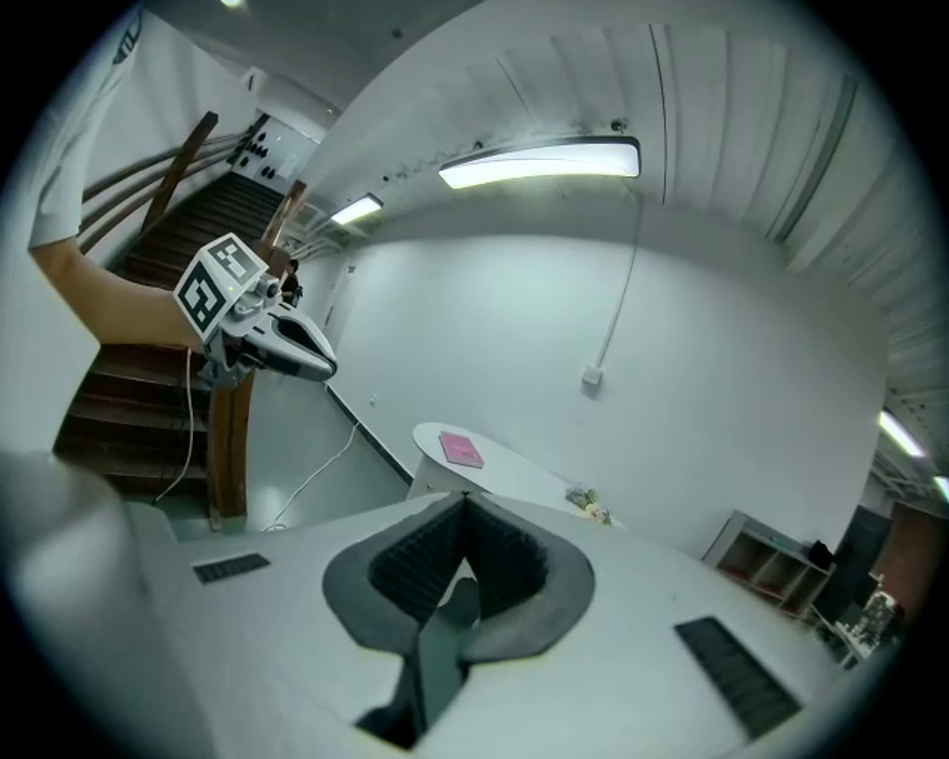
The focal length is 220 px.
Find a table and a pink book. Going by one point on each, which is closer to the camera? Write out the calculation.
Table: pixel (497, 463), depth ≈ 103.3 cm
Pink book: pixel (460, 451), depth ≈ 93.8 cm
Compare the depths: 93.8 < 103.3
Closer to the camera: pink book
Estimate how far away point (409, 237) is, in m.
2.155
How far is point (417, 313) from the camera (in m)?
1.875
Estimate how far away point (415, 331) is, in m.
1.851
